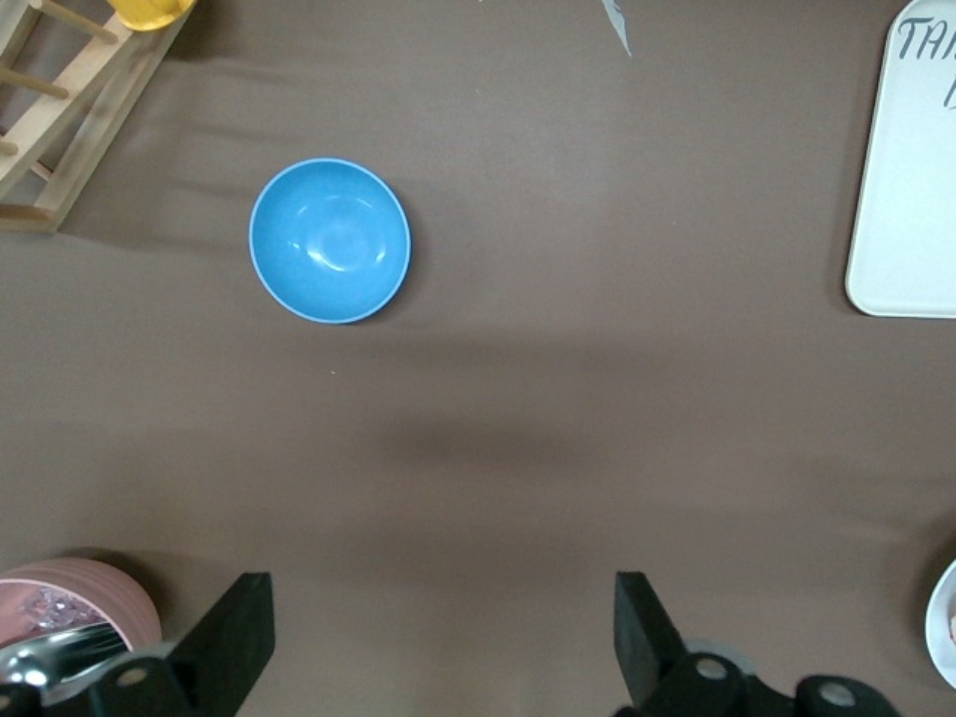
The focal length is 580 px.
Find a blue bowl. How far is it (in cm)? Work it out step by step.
Location: (330, 239)
Endpoints: (330, 159), (330, 321)
Span in the image = 321 - 159 = 162 px
True span ≈ 13.7 cm
Depth = focal length * true span / span in the image = 580 * 13.7 / 162 = 49.0 cm
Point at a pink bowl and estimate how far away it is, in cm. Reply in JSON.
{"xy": [91, 581], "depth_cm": 54.8}
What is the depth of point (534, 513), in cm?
58.6
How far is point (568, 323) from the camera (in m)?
0.54
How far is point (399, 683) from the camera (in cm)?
63.4
